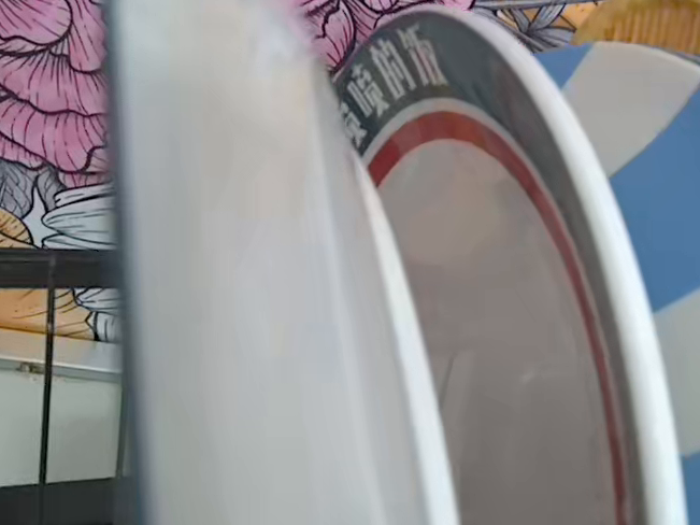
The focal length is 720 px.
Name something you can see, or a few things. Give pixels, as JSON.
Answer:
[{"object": "white plate", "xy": [238, 368]}]

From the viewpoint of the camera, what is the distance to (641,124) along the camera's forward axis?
0.521 ft

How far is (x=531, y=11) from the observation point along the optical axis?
35.3 cm

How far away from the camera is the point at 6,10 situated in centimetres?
35.9

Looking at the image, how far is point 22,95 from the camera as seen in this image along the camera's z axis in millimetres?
394

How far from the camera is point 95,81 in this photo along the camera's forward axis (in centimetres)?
38.6

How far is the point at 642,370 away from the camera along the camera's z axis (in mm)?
86
